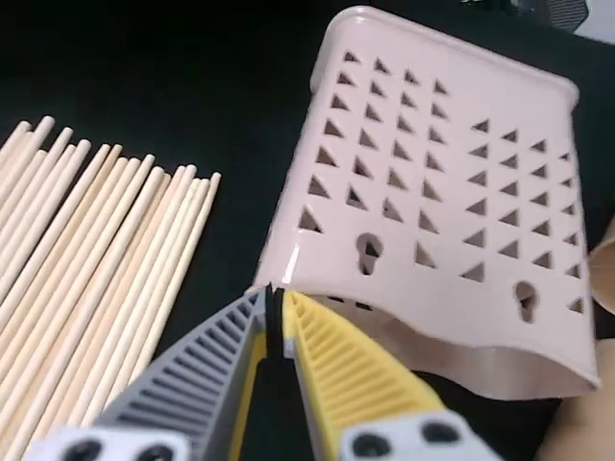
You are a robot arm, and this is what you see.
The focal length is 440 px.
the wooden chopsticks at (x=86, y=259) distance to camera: 8.2 inches
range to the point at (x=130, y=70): 10.3 inches
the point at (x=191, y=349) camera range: 3.9 inches
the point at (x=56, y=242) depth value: 8.2 inches
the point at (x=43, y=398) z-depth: 7.2 inches
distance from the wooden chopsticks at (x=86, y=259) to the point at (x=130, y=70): 4.8 inches
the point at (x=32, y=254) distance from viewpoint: 8.0 inches
